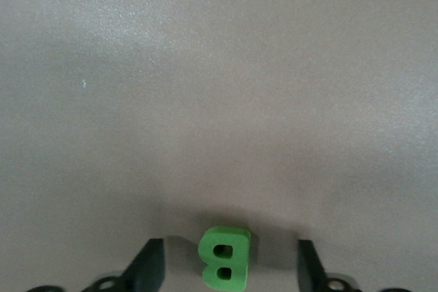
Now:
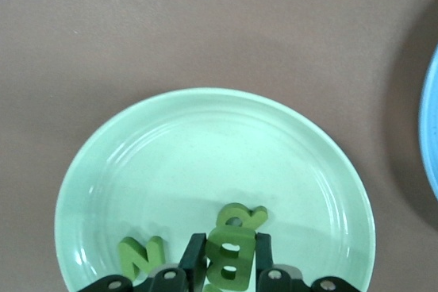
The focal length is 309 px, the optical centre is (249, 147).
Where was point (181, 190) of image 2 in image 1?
out of view
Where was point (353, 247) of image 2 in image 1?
out of view
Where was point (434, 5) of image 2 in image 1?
out of view
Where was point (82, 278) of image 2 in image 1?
out of view
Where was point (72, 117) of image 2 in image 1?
out of view
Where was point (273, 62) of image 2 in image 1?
out of view
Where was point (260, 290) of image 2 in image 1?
on the gripper
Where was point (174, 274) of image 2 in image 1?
on the gripper
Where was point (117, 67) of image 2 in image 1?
out of view
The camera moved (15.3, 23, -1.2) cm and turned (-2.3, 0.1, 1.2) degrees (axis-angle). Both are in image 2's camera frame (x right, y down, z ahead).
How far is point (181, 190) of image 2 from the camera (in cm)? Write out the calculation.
Match in image 1: out of view, so can't triangulate
Depth by eye ≈ 20.6 cm
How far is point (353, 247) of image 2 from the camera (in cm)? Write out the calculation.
Match in image 1: out of view, so can't triangulate
Depth by eye ≈ 19.5 cm
